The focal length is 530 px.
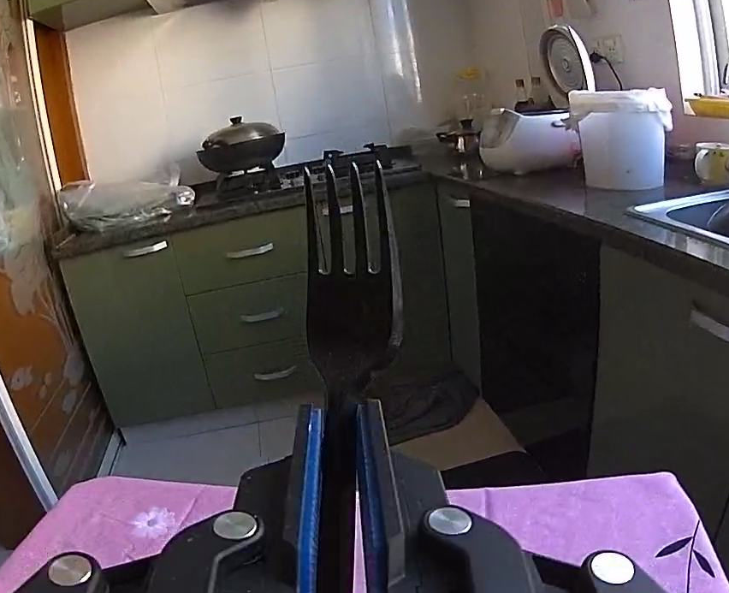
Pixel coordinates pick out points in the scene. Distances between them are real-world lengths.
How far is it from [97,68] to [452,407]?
1.915m

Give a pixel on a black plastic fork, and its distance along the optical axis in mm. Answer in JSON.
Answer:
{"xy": [348, 279], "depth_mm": 130}

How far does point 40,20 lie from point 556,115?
1.790 meters

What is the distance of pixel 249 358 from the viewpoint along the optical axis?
5.816 feet

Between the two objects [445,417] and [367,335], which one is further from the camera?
[445,417]

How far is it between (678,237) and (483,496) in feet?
1.811

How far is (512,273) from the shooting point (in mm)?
1276

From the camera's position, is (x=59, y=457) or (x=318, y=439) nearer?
(x=318, y=439)

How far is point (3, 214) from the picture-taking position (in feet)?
4.062

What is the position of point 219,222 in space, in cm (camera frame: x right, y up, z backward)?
(-45.1, 23.3, -159.4)

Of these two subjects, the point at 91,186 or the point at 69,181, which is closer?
the point at 91,186

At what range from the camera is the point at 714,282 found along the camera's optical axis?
596mm

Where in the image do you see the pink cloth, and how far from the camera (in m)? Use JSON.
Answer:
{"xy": [591, 518], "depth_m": 0.360}

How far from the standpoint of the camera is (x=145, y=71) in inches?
73.52

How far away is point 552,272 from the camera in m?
1.070

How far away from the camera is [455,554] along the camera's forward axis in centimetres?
7.1

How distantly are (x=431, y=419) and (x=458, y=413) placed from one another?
9.3cm

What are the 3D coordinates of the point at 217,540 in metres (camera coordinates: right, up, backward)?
(-0.022, -0.038, -0.073)

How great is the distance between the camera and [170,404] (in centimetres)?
177.2
